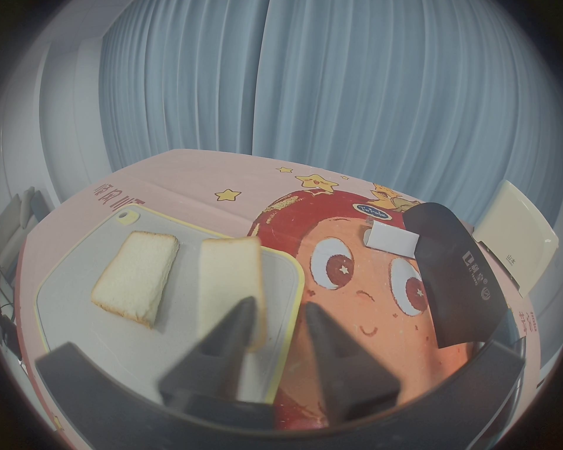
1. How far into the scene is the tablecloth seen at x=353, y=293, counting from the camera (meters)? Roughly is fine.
Approximately 0.11 m.
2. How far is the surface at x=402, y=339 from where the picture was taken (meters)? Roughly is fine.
Looks like 0.07 m.
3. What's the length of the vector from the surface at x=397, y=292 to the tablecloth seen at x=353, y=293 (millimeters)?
approx 45 mm
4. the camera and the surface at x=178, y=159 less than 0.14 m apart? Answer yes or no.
no
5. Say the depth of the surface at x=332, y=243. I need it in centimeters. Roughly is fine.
The surface at x=332, y=243 sits about 15 cm away.
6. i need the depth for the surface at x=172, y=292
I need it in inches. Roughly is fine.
It's about 3 in away.
